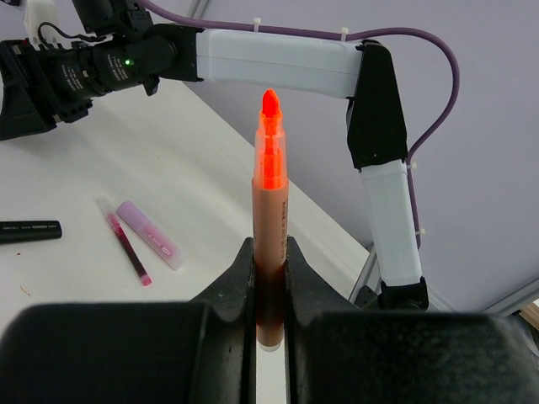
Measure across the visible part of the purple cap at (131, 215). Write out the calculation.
True span ≈ 4.4 cm
Endpoints: (120, 204), (142, 226)
Span in pixels = √((142 - 120)² + (226 - 204)²) = 31 px
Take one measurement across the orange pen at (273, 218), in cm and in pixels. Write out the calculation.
True span ≈ 1.1 cm
Endpoints: (253, 218), (287, 218)
Span in pixels = 287 - 253 = 34 px
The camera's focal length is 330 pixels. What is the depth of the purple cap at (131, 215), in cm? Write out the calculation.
Distance from the camera = focal length · true span / span in pixels = 330 · 4.4 / 31 = 46.8 cm
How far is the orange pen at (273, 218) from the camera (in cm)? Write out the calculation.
Distance from the camera = focal length · true span / span in pixels = 330 · 1.1 / 34 = 10.7 cm
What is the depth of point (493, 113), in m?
0.644
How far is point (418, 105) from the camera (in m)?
0.700
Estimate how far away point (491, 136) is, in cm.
65.8
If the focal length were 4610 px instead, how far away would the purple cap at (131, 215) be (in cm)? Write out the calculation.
Distance from the camera = focal length · true span / span in pixels = 4610 · 4.4 / 31 = 654.3 cm
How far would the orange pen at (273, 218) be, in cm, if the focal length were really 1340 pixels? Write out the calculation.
Distance from the camera = focal length · true span / span in pixels = 1340 · 1.1 / 34 = 43.4 cm
